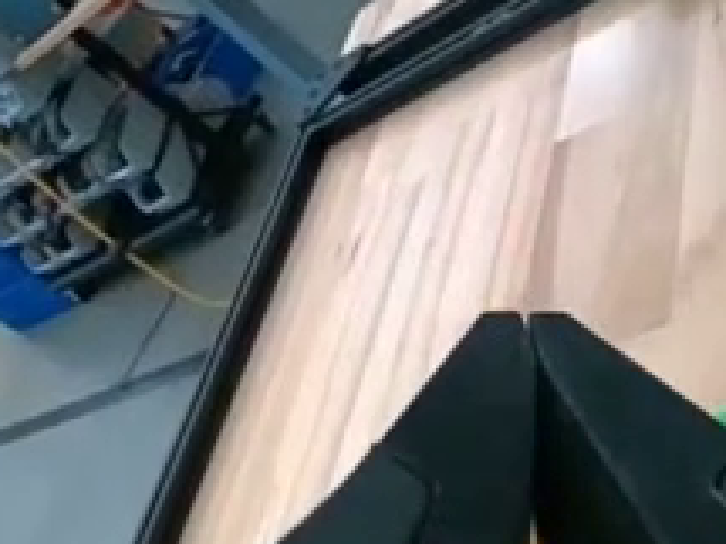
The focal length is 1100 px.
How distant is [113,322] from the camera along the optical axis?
3.605m

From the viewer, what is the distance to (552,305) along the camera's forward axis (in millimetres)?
526

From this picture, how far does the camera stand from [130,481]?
285.3cm

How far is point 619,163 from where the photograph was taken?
0.550m

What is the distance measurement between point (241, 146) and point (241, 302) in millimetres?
2844

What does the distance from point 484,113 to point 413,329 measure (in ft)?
0.534

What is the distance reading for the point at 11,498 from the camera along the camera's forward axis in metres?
3.360

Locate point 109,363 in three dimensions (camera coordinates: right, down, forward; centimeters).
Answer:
(-76.8, 27.1, 343.4)

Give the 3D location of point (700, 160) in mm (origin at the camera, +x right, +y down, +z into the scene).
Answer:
(159, -53, 503)

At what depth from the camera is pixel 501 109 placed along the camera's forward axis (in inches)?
26.56

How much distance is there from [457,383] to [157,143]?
3324mm

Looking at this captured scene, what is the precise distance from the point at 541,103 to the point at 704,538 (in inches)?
23.44

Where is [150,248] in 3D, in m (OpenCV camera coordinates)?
(-0.676, -0.083, 3.562)

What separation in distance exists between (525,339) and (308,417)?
21.46 inches

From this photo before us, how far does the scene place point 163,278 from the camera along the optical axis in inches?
136.09

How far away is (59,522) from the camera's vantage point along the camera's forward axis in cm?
302.5

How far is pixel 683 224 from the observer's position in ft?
1.598

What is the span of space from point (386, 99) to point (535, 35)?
0.135 m
